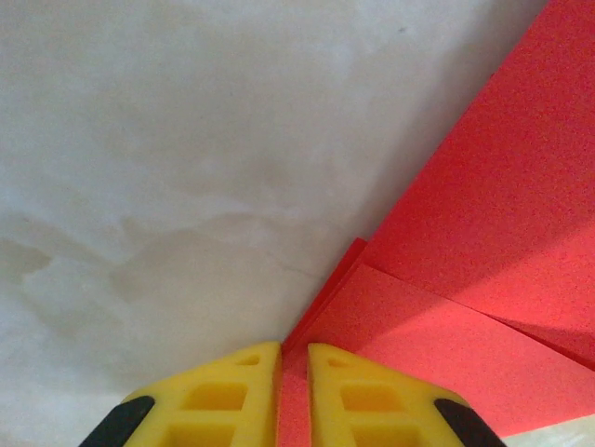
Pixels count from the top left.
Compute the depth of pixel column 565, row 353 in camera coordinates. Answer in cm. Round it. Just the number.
10

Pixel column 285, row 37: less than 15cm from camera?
Yes

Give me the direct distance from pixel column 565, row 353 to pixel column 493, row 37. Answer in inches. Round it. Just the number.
3

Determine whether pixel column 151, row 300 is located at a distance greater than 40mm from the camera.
Yes

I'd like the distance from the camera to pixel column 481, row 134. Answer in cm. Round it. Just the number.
7

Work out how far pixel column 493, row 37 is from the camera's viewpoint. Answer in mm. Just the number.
74

